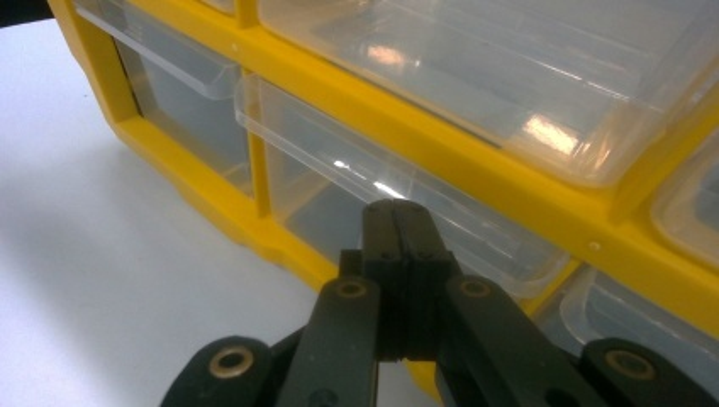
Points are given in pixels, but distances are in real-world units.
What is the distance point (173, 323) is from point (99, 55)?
0.496 ft

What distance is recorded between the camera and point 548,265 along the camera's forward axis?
96mm

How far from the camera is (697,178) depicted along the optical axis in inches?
2.81

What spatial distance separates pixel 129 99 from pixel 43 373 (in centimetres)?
15.4

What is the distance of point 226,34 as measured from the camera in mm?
125

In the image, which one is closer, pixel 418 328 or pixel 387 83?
pixel 418 328

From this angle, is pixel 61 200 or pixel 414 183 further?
pixel 61 200

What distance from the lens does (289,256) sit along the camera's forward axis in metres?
0.181

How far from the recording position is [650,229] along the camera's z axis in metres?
0.078

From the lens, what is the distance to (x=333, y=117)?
113mm

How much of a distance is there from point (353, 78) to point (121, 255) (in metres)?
0.163

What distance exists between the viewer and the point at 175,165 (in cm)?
21.0

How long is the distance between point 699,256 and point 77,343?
0.715ft

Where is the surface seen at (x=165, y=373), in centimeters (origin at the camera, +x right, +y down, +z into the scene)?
(-8.4, 7.4, 15.8)

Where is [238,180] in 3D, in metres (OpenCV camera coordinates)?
(-0.065, -0.012, 0.197)

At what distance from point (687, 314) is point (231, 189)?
0.190m

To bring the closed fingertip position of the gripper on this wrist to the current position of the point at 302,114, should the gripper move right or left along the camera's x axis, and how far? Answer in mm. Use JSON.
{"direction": "left", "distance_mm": 28}

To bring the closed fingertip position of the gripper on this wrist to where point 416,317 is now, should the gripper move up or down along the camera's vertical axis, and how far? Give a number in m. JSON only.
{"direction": "down", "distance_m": 0.018}

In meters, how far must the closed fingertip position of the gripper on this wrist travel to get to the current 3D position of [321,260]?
0.074

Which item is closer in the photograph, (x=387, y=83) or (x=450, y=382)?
(x=450, y=382)

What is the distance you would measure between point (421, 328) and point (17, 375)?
6.91 inches

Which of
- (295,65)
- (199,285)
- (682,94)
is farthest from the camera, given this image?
(199,285)

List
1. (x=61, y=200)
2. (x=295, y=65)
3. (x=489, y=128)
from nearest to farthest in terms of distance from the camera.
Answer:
(x=489, y=128), (x=295, y=65), (x=61, y=200)

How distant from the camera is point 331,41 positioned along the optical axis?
113mm

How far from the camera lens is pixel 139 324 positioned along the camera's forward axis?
17.1 cm

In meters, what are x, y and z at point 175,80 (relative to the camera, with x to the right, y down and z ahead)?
(-0.092, -0.062, 0.185)

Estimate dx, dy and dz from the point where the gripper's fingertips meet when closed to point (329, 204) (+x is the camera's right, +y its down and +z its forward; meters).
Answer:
(-0.021, -0.006, 0.045)
